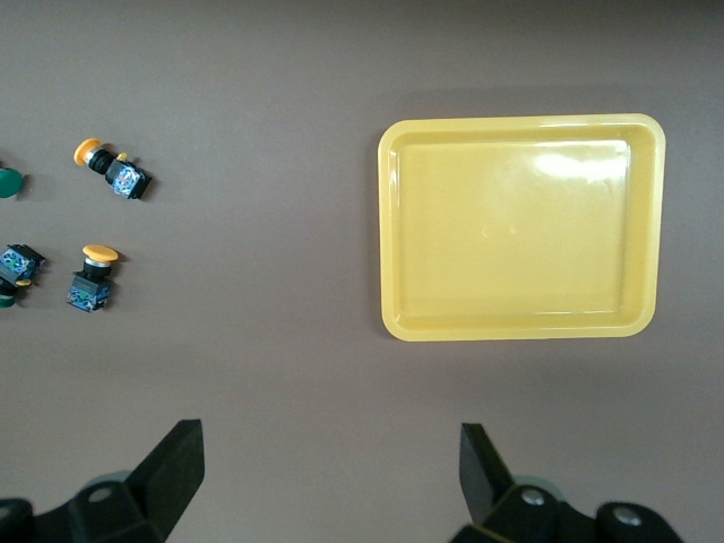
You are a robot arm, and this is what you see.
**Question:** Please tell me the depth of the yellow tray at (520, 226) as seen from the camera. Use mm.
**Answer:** 548 mm

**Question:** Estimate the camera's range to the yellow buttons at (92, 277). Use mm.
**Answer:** 544 mm

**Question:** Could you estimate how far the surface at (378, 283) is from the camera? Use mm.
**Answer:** 561 mm

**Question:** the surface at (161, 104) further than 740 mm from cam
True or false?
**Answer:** False

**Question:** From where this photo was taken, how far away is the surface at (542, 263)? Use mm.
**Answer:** 554 mm

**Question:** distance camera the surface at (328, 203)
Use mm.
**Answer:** 548 mm

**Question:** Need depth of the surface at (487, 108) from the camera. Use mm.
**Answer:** 528 mm

